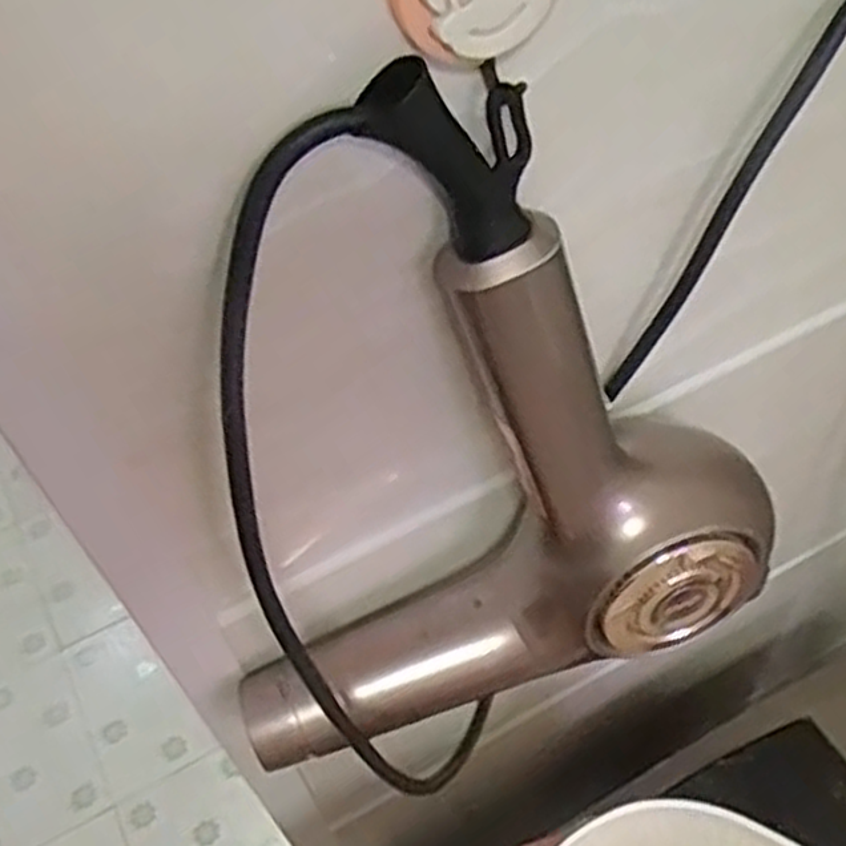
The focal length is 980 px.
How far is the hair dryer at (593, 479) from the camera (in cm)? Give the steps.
Edges: (414, 55), (414, 793)
Actual size ≈ 25.6 cm
Size in pixels = 793 − 55 = 738 px
Distance from the camera = focal length × actual size / size in pixels = 980 × 25.6 / 738 = 34.0 cm
